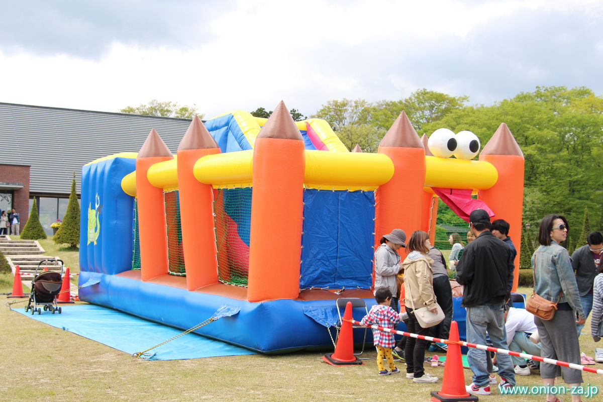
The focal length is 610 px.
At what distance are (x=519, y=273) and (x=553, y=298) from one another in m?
11.9

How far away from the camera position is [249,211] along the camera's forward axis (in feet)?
26.2

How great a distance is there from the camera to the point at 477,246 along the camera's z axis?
192 inches

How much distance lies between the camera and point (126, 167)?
10.7 m

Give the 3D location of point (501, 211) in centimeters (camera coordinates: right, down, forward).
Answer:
(266, 14, 805)

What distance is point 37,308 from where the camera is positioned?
9820 mm

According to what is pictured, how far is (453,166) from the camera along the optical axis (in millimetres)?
7758

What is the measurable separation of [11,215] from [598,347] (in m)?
22.1

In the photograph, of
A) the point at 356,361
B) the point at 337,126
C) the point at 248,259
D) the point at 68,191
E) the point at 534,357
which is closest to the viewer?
the point at 534,357

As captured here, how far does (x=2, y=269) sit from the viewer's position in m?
14.4

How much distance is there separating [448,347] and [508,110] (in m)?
22.8

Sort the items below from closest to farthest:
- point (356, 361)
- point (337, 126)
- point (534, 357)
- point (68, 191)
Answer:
point (534, 357)
point (356, 361)
point (68, 191)
point (337, 126)

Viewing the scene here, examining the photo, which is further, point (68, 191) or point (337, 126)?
point (337, 126)

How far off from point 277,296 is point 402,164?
2143 mm

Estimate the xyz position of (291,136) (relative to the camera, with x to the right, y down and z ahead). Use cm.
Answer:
(-11, -70, 654)

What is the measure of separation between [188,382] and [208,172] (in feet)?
9.63

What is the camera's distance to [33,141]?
2739 centimetres

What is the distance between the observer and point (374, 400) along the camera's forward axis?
4.63 meters

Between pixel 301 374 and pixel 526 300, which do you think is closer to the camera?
pixel 526 300

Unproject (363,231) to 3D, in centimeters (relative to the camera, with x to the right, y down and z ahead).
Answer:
(81, 40, 797)

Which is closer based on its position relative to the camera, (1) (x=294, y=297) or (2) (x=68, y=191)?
(1) (x=294, y=297)

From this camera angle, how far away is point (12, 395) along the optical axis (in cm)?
466

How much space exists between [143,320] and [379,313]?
470 centimetres
